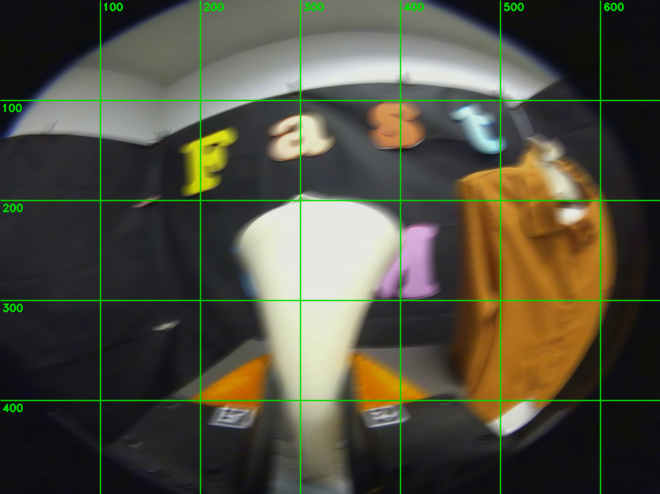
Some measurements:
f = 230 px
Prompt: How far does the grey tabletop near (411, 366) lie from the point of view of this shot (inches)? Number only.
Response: 14.4

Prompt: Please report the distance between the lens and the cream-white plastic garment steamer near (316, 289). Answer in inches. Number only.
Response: 4.4

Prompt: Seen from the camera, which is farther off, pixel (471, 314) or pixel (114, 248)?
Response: pixel (114, 248)

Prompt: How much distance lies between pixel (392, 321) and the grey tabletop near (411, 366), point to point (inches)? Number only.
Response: 17.9

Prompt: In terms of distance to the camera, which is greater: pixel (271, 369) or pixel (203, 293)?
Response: pixel (203, 293)

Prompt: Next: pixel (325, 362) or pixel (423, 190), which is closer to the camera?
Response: pixel (325, 362)

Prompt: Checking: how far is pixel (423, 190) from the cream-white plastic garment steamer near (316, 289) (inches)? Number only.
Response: 31.8

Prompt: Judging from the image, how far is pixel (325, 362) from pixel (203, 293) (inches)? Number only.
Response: 40.7

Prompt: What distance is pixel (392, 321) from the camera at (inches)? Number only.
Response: 31.9

